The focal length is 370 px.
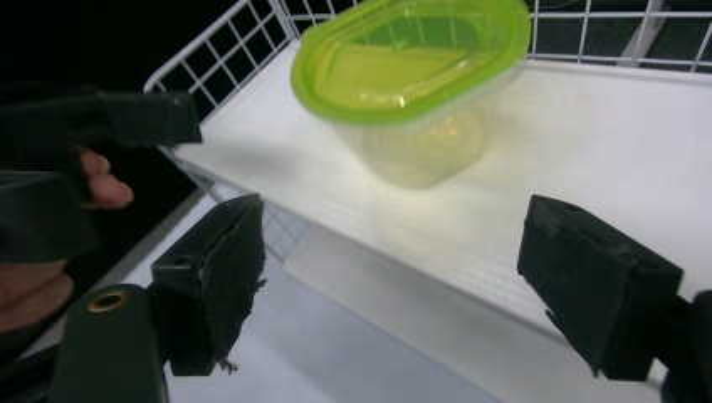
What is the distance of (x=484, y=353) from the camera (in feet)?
0.99

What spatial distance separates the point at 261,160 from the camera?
9.55 inches

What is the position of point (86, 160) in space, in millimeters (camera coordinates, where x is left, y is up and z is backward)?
(138, 21, -185)

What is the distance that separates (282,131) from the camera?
0.26 m

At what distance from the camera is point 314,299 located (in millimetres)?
395

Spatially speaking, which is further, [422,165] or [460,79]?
[422,165]

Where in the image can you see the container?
[412,57]

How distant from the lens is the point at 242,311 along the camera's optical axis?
82 mm

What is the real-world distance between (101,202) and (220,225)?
160 mm

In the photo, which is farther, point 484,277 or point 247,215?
point 484,277

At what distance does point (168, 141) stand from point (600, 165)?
19.8 cm

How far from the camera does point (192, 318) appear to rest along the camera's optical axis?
0.07 metres

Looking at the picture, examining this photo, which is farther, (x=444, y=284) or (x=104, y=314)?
(x=444, y=284)

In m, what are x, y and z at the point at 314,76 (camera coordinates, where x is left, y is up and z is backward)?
(0.019, 0.060, -0.175)

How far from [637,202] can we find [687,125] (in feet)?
0.17

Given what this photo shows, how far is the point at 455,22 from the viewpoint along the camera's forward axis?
173 mm

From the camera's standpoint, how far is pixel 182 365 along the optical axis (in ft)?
0.24

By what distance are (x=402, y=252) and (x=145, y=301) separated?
0.12 meters
